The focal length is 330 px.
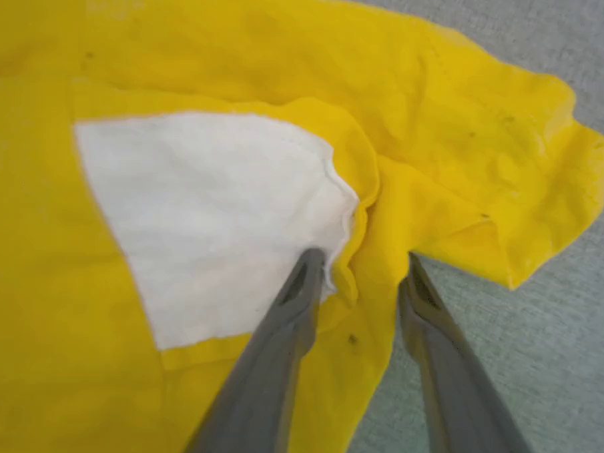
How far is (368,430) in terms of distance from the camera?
9.4cm

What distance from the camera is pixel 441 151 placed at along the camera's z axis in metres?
0.096

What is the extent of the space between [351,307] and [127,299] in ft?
0.231

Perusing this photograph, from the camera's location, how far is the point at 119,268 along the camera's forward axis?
11.1 centimetres

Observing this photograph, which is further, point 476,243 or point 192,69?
point 192,69

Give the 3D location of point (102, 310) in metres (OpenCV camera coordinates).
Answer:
(-0.062, 0.026, 0.110)

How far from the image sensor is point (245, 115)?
0.106 meters

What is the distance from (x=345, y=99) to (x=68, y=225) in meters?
0.096

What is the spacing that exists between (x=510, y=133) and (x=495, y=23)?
0.131 feet

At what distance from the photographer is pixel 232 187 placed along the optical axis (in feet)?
0.349

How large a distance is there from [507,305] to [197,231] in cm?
9.7

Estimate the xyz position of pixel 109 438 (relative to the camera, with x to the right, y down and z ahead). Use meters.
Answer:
(-0.058, 0.065, 0.105)

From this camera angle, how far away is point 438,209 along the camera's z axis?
9.3 centimetres

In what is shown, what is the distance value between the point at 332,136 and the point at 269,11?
0.044 m

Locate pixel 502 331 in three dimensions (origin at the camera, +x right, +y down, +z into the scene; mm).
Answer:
(60, 31, 91)

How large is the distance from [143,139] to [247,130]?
0.110ft

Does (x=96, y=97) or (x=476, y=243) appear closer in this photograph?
(x=476, y=243)

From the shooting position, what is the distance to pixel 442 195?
0.093 meters

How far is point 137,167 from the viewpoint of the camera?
0.362 ft

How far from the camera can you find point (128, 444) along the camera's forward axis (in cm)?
10.4
